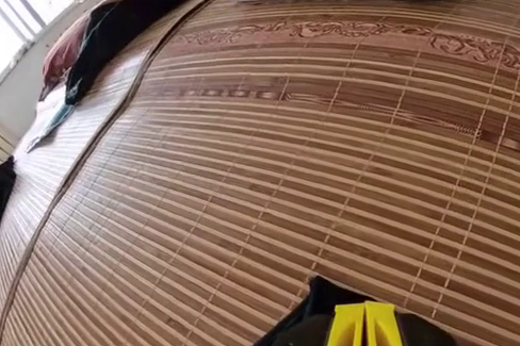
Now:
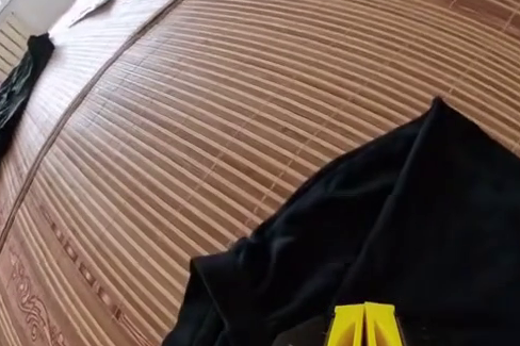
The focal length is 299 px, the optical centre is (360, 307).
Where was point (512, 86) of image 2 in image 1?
[400, 203]
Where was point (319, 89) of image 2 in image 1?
[192, 266]
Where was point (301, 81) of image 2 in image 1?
[177, 256]
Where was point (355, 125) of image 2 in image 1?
[225, 309]
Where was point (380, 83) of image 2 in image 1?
[248, 246]
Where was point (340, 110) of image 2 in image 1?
[211, 291]
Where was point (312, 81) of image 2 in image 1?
[187, 255]
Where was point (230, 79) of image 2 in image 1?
[124, 256]
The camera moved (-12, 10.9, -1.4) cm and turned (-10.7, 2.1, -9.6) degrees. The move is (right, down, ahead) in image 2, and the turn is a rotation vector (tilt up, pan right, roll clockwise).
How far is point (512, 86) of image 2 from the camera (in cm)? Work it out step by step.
Same point in image 1: (400, 203)
Lens distortion: too large to triangulate
Depth: about 24.8 cm
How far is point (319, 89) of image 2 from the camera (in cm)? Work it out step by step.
Same point in image 1: (192, 266)
Lens distortion: too large to triangulate
Depth: about 26.3 cm
